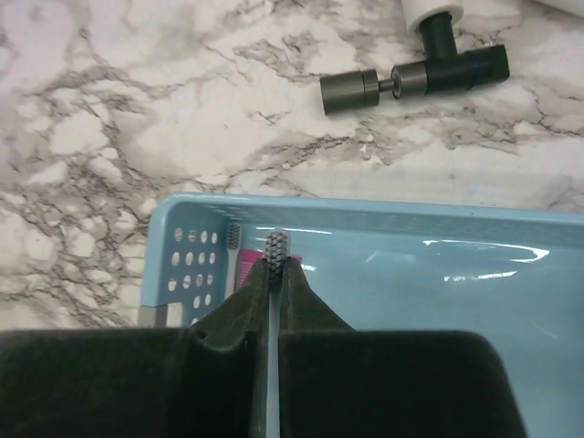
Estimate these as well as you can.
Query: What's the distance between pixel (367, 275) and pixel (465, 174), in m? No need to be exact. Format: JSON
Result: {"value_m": 0.10}
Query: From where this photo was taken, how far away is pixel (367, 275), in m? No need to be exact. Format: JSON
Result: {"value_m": 0.26}
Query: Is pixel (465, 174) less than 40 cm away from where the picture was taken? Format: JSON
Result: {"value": true}
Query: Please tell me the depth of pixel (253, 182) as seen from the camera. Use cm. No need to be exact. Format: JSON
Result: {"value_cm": 28}
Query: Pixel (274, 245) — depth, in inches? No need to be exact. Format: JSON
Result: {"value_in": 5}
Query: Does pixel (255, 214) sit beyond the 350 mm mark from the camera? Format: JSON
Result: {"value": false}
